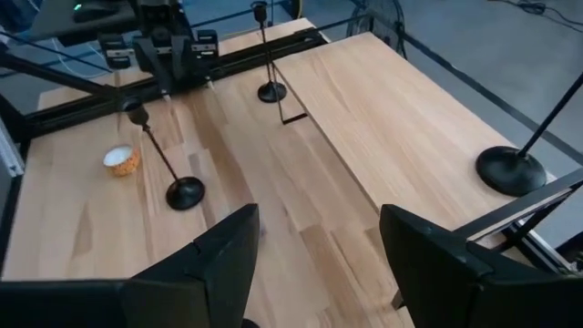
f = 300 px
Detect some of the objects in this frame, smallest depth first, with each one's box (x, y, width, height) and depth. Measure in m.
1. black microphone stand: [476, 73, 107, 124], 0.322 m
2. black microphone stand: [121, 97, 84, 113], 0.520 m
3. orange bowl: [103, 145, 37, 32], 0.556 m
4. black microphone stand: [251, 1, 36, 102], 0.699 m

